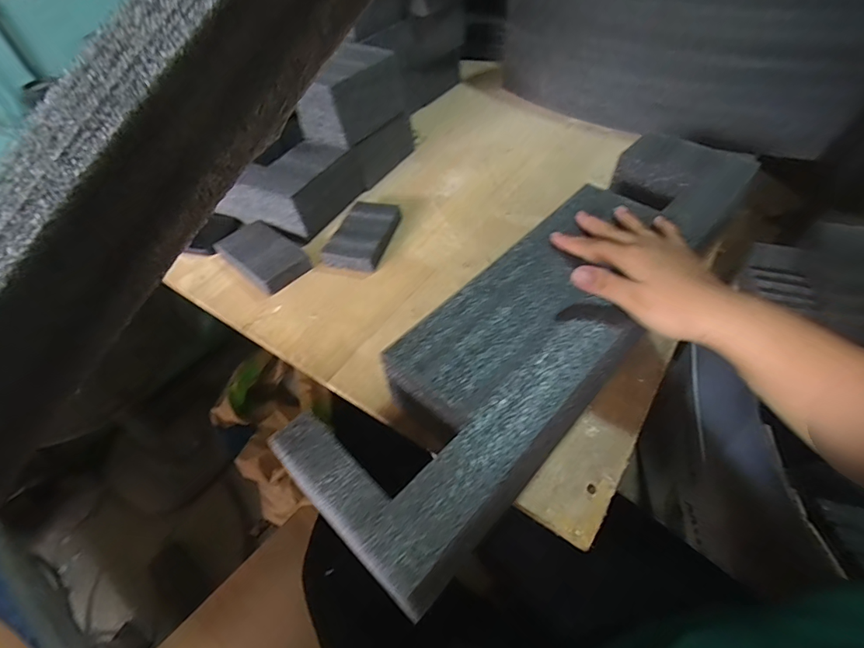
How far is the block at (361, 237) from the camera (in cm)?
60.7
